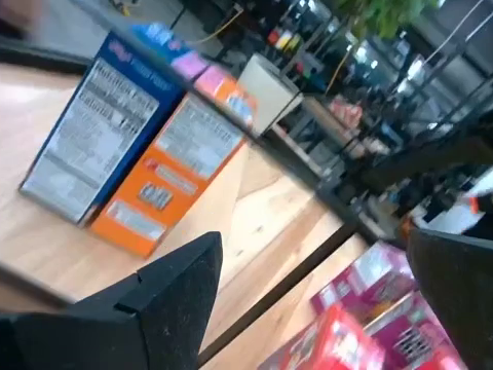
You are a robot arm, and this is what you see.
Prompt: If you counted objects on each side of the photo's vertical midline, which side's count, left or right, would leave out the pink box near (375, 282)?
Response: Left

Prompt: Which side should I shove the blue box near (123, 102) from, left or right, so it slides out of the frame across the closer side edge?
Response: Right

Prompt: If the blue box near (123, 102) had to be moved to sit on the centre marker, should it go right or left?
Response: Right

